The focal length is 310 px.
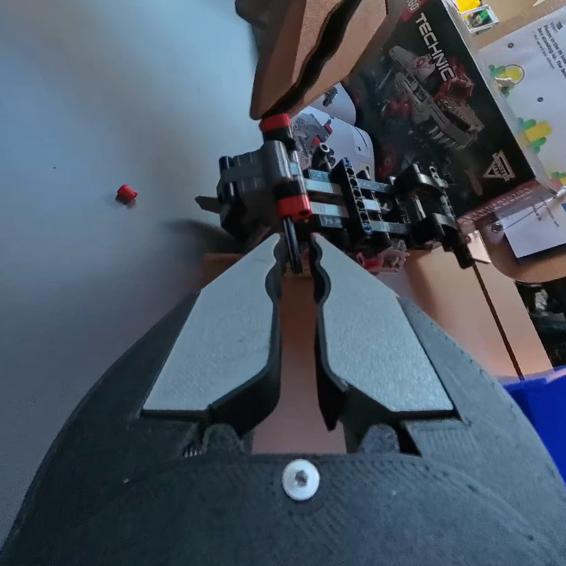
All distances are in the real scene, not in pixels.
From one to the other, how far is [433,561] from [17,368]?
0.511ft

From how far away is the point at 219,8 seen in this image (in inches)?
11.83

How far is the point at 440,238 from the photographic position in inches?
7.52

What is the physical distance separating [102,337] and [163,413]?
106 mm

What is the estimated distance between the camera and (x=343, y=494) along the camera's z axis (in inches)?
1.95

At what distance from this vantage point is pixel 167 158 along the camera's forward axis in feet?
0.682

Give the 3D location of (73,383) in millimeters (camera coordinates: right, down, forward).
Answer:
(-90, 43, 142)

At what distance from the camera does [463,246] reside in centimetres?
19.8

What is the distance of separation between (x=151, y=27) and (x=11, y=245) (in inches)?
8.13

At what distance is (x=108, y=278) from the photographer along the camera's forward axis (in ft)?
0.537

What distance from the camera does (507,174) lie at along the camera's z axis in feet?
0.852

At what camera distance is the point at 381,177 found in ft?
1.176

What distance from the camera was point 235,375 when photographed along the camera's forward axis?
0.073 meters

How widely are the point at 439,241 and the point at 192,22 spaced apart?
0.286m

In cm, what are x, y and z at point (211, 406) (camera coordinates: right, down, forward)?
(-1.4, 2.5, 6.7)

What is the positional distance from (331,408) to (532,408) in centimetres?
48.1

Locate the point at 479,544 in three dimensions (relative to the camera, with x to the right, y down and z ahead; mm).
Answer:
(28, 36, 44)

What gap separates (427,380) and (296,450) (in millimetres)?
147
